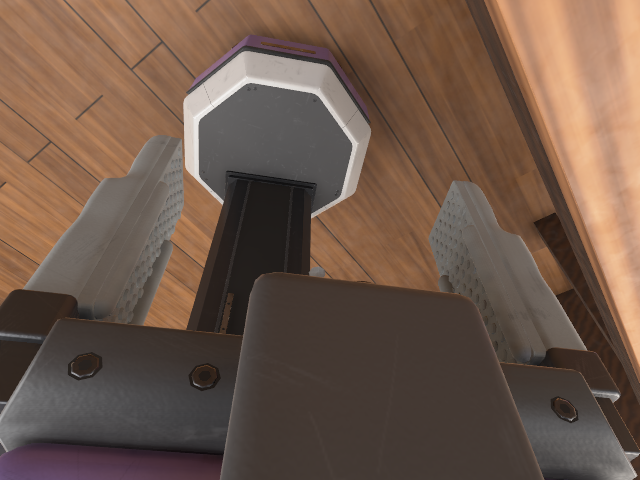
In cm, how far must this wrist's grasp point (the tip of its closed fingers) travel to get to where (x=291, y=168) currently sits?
101.2

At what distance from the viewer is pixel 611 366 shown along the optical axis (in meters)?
1.538

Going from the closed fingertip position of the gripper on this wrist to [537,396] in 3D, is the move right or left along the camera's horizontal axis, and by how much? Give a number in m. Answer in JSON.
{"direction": "right", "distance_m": 0.040}

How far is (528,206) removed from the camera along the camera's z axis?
1542 millimetres

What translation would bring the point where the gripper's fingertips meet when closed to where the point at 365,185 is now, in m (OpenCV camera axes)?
(0.159, -0.171, 1.323)

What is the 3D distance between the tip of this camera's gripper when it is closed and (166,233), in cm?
5.4

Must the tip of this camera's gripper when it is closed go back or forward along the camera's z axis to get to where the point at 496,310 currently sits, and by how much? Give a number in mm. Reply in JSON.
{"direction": "back", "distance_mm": 48}

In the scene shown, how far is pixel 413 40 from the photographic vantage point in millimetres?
1183

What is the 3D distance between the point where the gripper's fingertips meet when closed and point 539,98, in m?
0.362

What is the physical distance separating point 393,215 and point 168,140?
1.460 metres

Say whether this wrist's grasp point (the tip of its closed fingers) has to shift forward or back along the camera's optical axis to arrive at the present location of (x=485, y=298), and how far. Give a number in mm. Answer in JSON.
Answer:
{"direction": "back", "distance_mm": 36}

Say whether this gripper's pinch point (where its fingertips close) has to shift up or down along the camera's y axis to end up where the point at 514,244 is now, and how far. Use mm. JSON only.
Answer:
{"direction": "down", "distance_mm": 19}

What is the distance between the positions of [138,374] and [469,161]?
1.483 m

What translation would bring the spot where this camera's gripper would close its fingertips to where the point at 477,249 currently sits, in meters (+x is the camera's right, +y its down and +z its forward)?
(0.047, 0.020, -0.032)

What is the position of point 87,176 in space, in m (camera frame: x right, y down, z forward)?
(-0.788, -0.215, 1.450)

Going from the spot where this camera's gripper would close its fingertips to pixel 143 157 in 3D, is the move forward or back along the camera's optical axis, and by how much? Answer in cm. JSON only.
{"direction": "back", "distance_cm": 2.8}

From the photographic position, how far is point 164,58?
1208mm

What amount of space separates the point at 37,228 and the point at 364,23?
1.360 m

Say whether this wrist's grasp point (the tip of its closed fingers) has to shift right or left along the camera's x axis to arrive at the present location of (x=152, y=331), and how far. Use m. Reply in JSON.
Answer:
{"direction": "left", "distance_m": 0.026}

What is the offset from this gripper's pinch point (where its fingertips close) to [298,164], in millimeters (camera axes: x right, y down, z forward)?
(-56, -184, 987)
